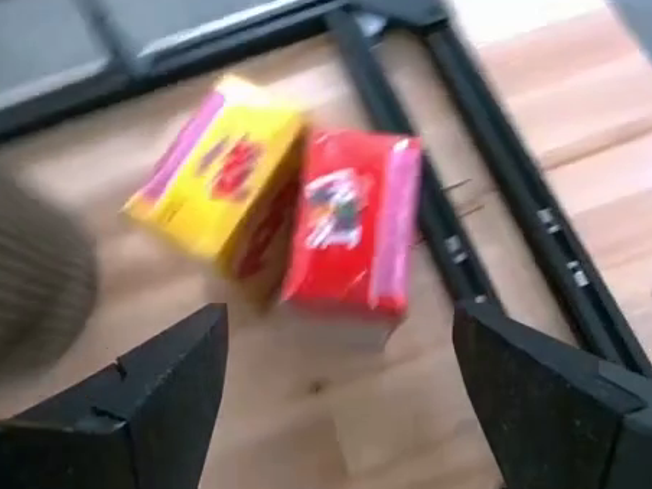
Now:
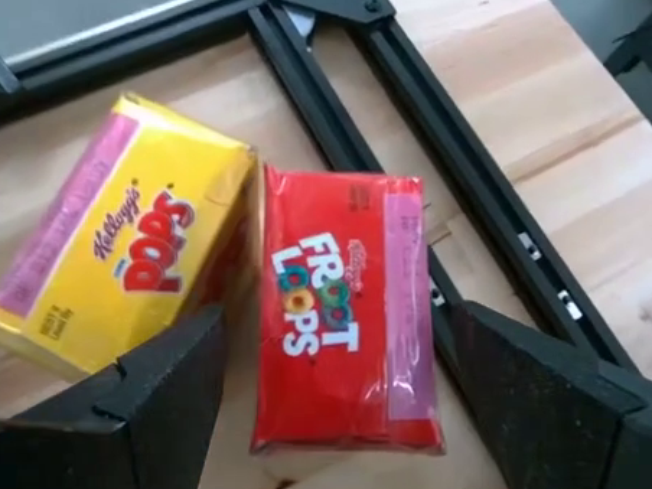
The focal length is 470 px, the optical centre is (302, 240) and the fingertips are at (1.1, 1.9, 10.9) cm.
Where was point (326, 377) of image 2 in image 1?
[332, 262]
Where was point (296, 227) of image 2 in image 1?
[325, 166]
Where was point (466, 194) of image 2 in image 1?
[498, 173]
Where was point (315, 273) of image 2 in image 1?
[334, 196]
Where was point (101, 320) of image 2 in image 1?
[197, 215]
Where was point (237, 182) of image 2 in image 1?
[290, 138]
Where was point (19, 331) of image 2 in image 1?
[148, 216]
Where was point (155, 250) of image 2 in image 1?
[232, 176]
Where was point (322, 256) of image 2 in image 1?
[340, 185]
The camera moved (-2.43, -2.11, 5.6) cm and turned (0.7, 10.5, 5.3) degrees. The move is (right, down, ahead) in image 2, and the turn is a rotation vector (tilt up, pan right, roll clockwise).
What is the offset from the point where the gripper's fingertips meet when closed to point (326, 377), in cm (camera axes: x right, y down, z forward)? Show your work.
In image 1: (332, 262)
Lens distortion: small
Without the rotation = (332, 262) rotated by (-0.7, -10.5, -5.3) degrees = (248, 269)
Disparity in y = 269 - 377 = -108 px
Pixels from centre = 269 - 240 = 29 px
Depth = (focal length * move down - pixels from centre * move ahead) / disparity = (470 * (-2.11) - 29 * 5.6) / (-108) = (-991.7 - 162.4) / (-108) = -1154.1 / (-108) = 10.7 cm
Right of the camera = (x - centre x) * depth / focal length = (326 - 302) * 10.7 / 470 = 0.5 cm
Down from the camera = (y - centre y) * depth / focal length = (377 - 240) * 10.7 / 470 = 3.1 cm
From the fingertips = (right, down, depth) - fingertips = (0.5, 3.1, 10.7) - (1.1, 1.9, 10.9) = (-0.6, 1.2, -0.2) cm
If I closed now, would that point be between the fingertips? maybe
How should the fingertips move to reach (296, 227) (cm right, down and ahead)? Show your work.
In image 1: (325, 166)
Lens distortion: small
Without the rotation = (325, 166) rotated by (-0.7, -10.5, -5.3) degrees = (232, 173)
Disparity in x = 232 - 296 = -64 px
Pixels from centre = 232 - 302 = -70 px
Depth = (focal length * move right - pixels from centre * move ahead) / disparity = (470 * (-2.43) - (-70) * 5.6) / (-64) = (-1142.1 - (-392)) / (-64) = -750.1 / (-64) = 11.7 cm
Right of the camera = (x - centre x) * depth / focal length = (296 - 302) * 11.7 / 470 = -0.1 cm
Down from the camera = (y - centre y) * depth / focal length = (227 - 240) * 11.7 / 470 = -0.3 cm
From the fingertips = (right, down, depth) - fingertips = (-0.1, -0.3, 11.7) - (1.1, 1.9, 10.9) = (-1.2, -2.2, 0.8) cm
If I closed now, would that point be between the fingertips? maybe
